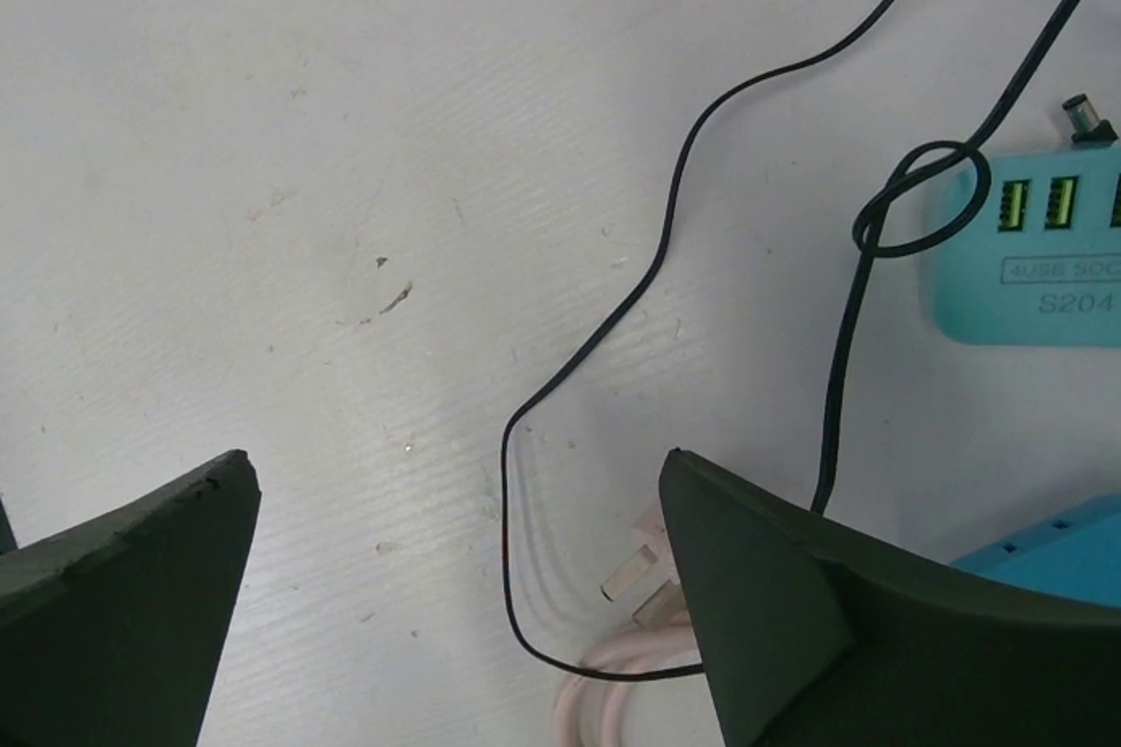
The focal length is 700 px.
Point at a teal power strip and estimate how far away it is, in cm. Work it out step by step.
Position in the image: (1039, 279)
Edges: (1037, 156), (1037, 344)
Size in pixels = 344 - 156 = 188 px
Real size ≈ 4.7 cm
Distance from the camera = focal length × real size / size in pixels = 700 × 4.7 / 188 = 17.5 cm
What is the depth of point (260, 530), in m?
0.296
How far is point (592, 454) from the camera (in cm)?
25.1
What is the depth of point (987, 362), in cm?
21.2
